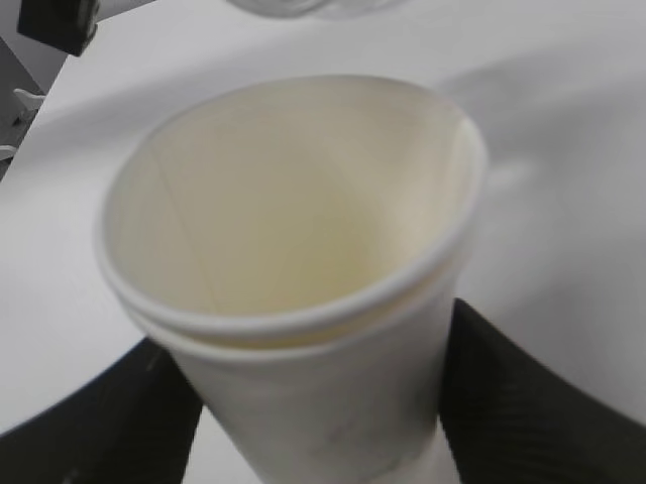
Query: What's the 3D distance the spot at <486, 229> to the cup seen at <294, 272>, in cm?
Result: 10.9cm
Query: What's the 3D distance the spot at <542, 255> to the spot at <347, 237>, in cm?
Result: 10.4cm
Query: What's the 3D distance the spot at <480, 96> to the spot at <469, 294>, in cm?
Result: 14.3cm
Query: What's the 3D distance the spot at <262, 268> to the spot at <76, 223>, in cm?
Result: 22.4cm
